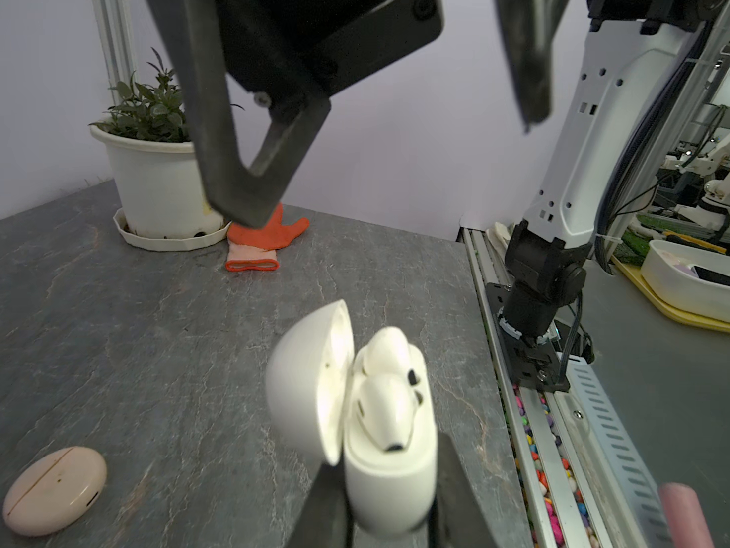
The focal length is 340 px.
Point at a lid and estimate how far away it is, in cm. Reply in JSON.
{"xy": [312, 355], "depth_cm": 7.8}
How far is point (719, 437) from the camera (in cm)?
37.4
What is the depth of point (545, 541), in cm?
26.2
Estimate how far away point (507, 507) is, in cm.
27.5
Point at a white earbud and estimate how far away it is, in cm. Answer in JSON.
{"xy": [385, 405], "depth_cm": 7.1}
